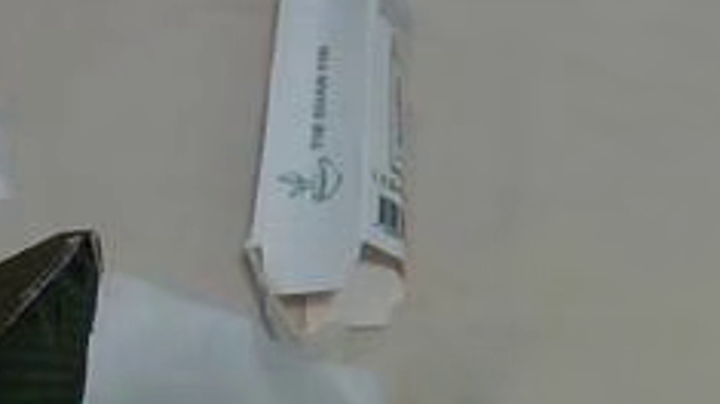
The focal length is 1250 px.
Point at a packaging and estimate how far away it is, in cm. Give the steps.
Location: (329, 215)
Edges: (269, 94), (404, 95)
Span in pixels = sqrt((404 - 269)**2 + (95 - 94)**2) = 135 px
Real span ~ 3.9 cm
Depth = focal length * real span / span in pixels = 1250 * 3.9 / 135 = 36.1 cm
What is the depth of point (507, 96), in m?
0.386
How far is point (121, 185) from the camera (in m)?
0.367
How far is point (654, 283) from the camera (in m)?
0.358
